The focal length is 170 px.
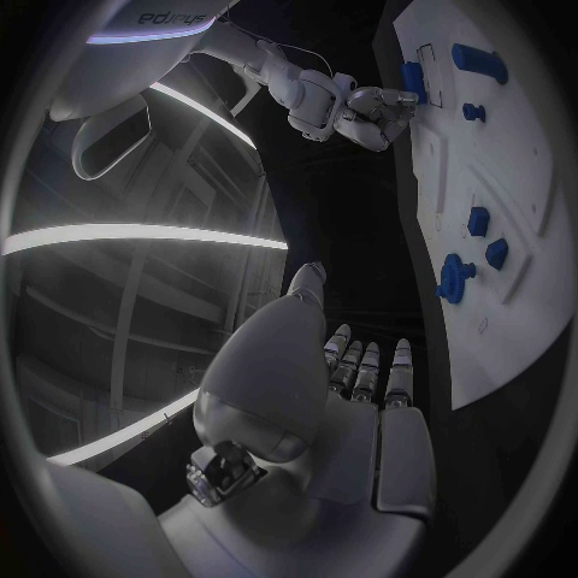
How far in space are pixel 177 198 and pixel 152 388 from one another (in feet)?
7.414

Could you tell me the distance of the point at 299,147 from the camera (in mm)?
1131

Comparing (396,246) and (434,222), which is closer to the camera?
(434,222)

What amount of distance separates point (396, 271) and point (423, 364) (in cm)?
56.4

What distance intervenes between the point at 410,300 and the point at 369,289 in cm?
32.9

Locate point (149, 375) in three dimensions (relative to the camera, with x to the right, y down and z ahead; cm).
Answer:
(-204.8, 99.1, 172.8)

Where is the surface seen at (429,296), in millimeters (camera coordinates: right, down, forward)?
(308, 13, 290)

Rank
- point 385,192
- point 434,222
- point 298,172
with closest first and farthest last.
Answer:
1. point 434,222
2. point 385,192
3. point 298,172

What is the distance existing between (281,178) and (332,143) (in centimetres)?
58.7

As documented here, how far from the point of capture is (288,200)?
151.4 centimetres

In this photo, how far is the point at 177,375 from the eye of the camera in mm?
2082

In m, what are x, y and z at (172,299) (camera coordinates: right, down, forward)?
(-1.379, 0.088, 1.620)

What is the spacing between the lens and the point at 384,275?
1084mm

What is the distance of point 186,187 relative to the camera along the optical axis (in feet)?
6.430

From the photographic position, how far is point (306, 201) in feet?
4.562

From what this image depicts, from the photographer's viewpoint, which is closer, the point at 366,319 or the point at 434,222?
the point at 434,222

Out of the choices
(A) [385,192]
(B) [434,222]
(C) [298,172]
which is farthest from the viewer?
(C) [298,172]

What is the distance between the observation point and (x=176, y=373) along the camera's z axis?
2075mm

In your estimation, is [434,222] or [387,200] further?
[387,200]

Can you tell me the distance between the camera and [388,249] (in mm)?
1023

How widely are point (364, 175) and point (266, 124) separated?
2.762ft

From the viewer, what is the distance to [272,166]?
138.6cm

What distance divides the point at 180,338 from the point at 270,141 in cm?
228.3
